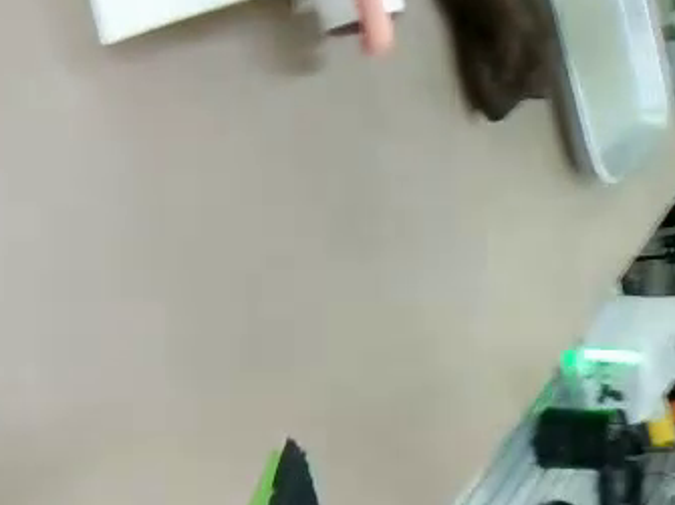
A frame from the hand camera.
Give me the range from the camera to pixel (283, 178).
Approx. 38.1 cm
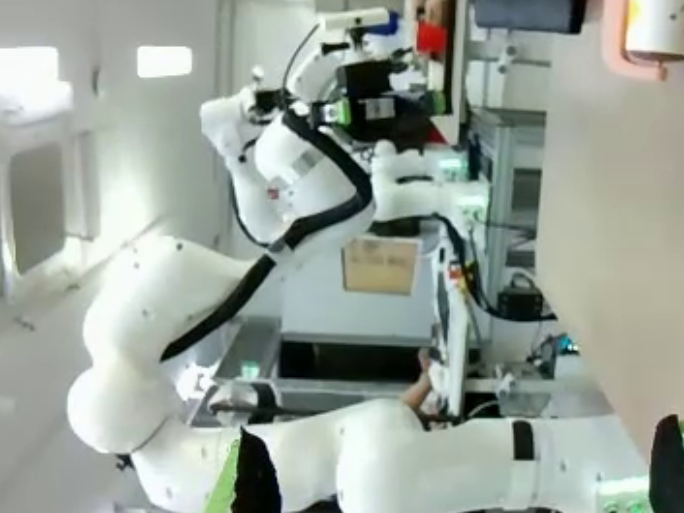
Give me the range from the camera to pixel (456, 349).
Approx. 235.0 cm
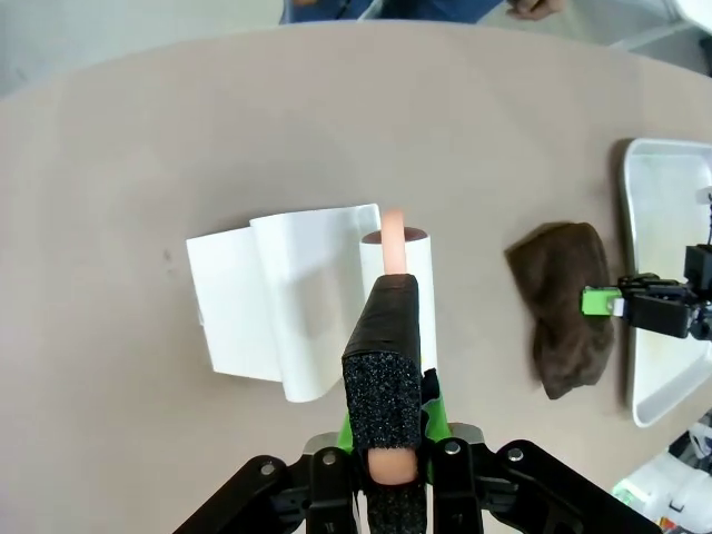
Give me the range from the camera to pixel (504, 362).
Approx. 36.2 cm
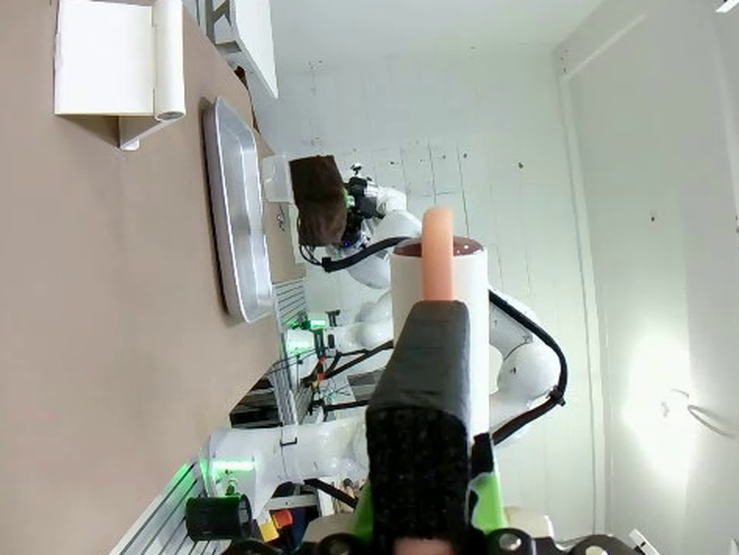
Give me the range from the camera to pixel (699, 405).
Approx. 262.0 cm
